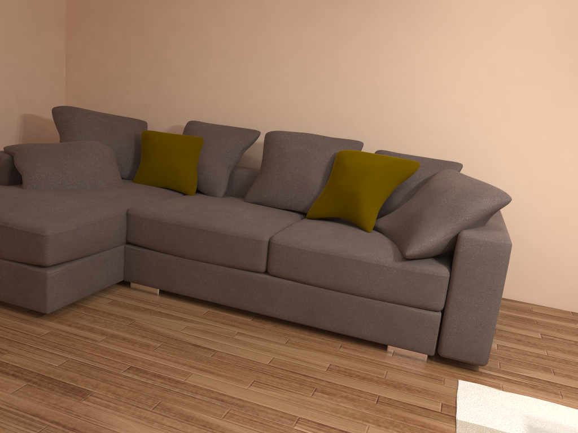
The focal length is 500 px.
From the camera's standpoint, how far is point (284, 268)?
2.92 m

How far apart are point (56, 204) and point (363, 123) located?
2364mm

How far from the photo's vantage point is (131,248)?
3266 millimetres

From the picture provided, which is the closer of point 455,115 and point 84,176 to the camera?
point 84,176

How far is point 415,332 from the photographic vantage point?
8.94 feet

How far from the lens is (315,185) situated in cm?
352

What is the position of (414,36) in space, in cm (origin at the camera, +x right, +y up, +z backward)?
(96, 137, -383)

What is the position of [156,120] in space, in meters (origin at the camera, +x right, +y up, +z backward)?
(-1.25, 0.90, -4.71)

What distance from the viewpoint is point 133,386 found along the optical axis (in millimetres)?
2248

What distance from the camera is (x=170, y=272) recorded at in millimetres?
3194

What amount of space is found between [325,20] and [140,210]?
7.01ft

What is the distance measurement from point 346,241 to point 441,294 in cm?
60

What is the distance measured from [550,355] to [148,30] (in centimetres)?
413

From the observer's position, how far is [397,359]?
275cm

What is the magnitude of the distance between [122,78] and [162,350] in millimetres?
3092

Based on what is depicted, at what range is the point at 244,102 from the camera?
438 centimetres

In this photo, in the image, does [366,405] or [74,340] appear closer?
[366,405]

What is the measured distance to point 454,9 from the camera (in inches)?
146

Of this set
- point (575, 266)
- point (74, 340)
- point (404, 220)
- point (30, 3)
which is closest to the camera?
point (74, 340)

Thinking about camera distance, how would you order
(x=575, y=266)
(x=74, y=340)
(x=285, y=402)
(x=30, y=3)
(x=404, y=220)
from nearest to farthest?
(x=285, y=402) < (x=74, y=340) < (x=404, y=220) < (x=575, y=266) < (x=30, y=3)

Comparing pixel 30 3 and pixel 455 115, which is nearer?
pixel 455 115

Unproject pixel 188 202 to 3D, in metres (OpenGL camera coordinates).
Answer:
(-0.70, 0.10, -3.49)

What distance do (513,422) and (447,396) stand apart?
31 cm
